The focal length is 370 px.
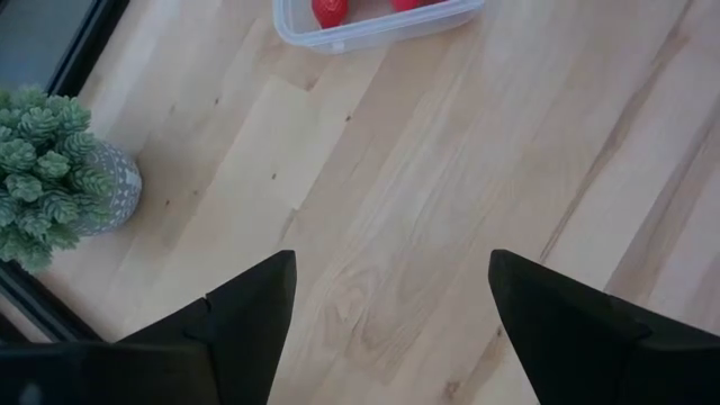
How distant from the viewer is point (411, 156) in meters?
0.30

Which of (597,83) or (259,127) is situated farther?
(259,127)

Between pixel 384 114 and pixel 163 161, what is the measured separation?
228 mm

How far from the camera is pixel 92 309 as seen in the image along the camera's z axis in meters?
0.37

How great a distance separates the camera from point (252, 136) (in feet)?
1.13

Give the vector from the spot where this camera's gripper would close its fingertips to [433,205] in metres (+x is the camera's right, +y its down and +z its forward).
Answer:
(0.047, -0.020, 0.185)

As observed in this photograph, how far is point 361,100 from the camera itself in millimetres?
320

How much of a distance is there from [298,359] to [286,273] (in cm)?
24.4

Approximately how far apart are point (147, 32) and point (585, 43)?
42.5 centimetres

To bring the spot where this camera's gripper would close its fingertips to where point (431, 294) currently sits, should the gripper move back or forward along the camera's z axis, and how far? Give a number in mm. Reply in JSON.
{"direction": "forward", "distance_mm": 177}

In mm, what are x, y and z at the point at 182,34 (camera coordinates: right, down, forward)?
(-188, -180, 377)

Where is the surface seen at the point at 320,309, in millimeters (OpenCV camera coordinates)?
(-36, 88, 307)

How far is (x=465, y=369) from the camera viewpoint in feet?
0.90

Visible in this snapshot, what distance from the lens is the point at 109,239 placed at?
371 millimetres

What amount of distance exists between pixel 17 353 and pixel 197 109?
1.217 ft

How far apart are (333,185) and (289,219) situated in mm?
50

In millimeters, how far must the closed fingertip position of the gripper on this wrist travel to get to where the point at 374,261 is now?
193

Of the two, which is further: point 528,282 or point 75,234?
point 75,234

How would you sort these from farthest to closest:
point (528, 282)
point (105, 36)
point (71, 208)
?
1. point (105, 36)
2. point (71, 208)
3. point (528, 282)

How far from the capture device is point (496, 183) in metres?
0.28

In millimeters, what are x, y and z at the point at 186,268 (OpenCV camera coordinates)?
(-168, 59, 345)

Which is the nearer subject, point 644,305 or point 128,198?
point 644,305

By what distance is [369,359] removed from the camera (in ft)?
0.96

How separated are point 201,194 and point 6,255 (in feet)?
0.49

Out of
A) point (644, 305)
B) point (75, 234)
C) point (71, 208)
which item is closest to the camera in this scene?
point (644, 305)

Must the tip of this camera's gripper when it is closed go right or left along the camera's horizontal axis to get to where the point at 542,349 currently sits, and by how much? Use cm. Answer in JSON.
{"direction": "right", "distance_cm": 3.0}

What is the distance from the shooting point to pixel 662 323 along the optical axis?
0.06 meters
